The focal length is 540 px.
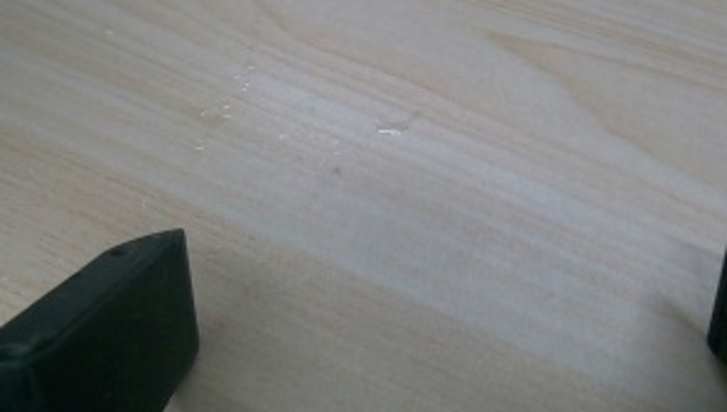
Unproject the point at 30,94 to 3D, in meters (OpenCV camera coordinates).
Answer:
(-0.078, -0.026, 0.131)

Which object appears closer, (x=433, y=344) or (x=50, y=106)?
(x=433, y=344)

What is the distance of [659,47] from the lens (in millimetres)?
123

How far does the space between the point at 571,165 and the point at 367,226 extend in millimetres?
45

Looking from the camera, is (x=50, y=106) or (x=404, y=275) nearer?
(x=404, y=275)

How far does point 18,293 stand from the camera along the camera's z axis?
0.351ft

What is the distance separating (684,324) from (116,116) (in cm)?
12.6

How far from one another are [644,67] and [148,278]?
0.11 metres

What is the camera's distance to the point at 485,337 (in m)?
0.10

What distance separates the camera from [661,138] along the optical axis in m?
0.11

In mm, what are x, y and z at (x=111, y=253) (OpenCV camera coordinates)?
(-35, 7, 76)

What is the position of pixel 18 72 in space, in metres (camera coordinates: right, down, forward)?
(-0.083, -0.032, 0.135)

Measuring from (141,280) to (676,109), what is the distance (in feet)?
0.37

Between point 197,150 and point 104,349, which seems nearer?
point 104,349

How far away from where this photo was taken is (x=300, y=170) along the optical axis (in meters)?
0.12

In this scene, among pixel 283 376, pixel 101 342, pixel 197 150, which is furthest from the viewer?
pixel 197 150

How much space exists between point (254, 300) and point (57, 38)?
3.54 inches

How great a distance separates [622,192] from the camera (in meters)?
0.11

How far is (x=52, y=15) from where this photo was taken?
0.470 ft

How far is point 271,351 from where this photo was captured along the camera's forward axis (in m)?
0.10

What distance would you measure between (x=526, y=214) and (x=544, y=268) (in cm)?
1.2

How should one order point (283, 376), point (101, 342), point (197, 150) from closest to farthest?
point (101, 342) < point (283, 376) < point (197, 150)

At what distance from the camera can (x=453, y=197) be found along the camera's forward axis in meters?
0.11
